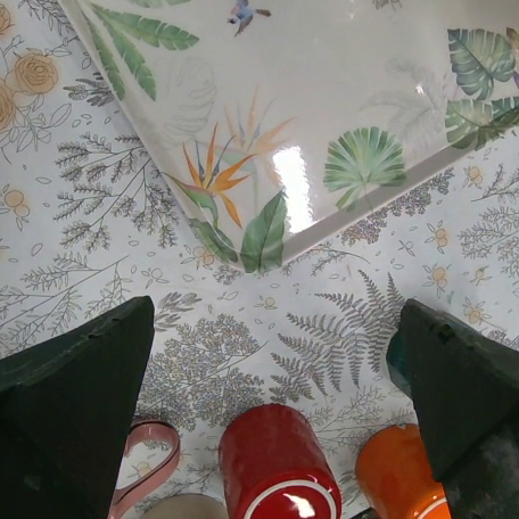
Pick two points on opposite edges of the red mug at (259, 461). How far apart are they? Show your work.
True span ≈ 8.8 cm
Edge pixels: (220, 461), (326, 461)
Span in pixels = 326 − 220 = 106 px
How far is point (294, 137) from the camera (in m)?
0.34
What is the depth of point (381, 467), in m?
0.39
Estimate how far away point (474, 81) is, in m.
0.37
